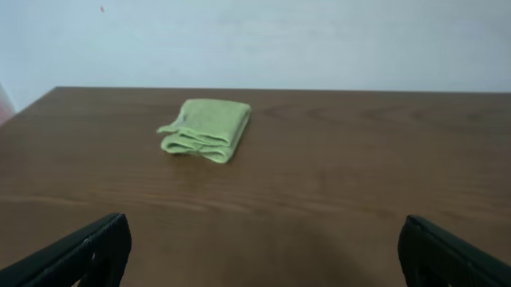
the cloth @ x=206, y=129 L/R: left
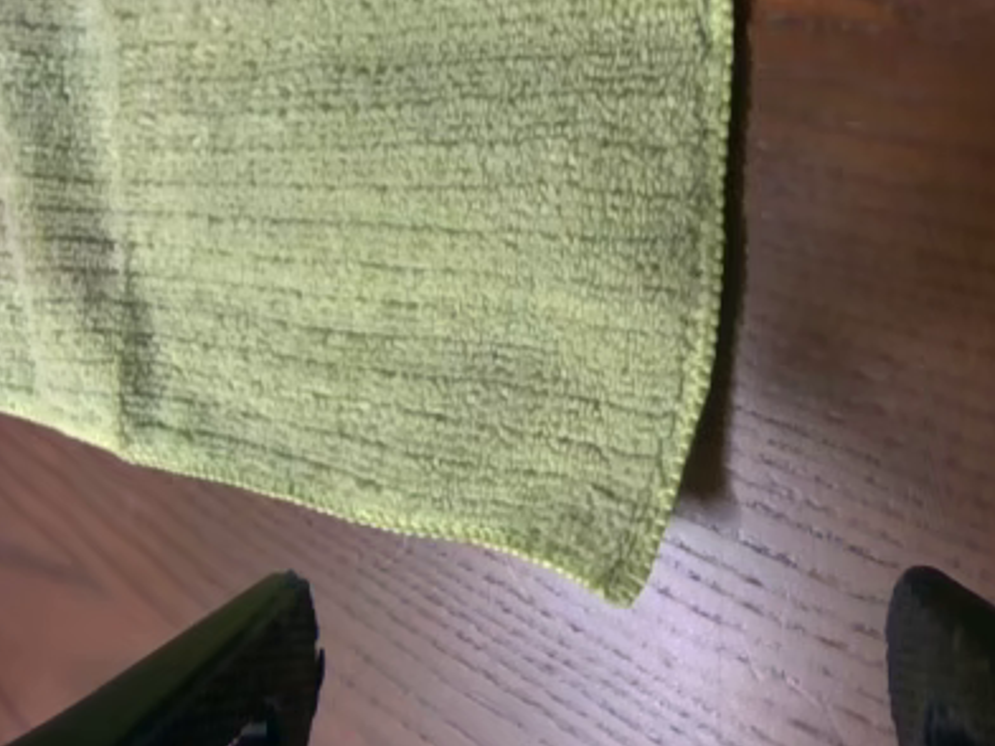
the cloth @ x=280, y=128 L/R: left
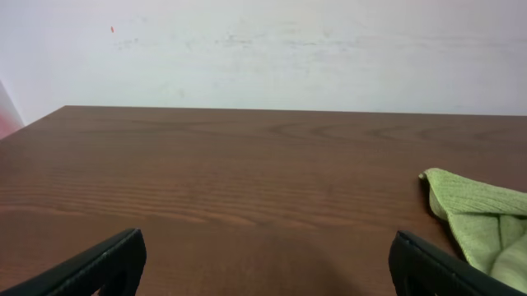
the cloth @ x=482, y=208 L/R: right
